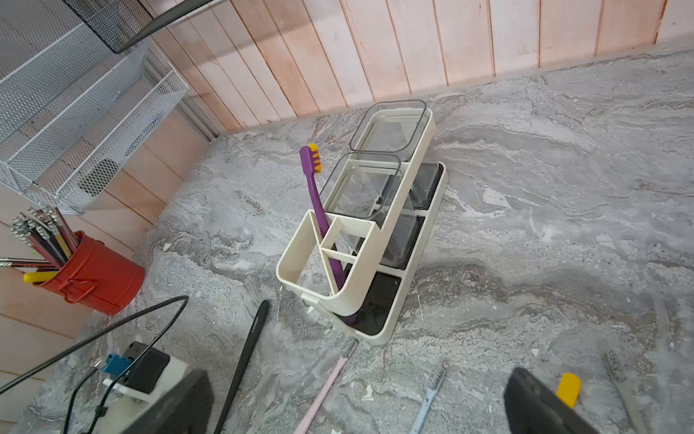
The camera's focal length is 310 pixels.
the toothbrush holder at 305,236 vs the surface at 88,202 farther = surface at 88,202
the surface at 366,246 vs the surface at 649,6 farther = surface at 649,6
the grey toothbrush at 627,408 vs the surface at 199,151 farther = surface at 199,151
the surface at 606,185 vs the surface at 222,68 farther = surface at 222,68
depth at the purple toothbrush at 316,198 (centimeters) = 29.3
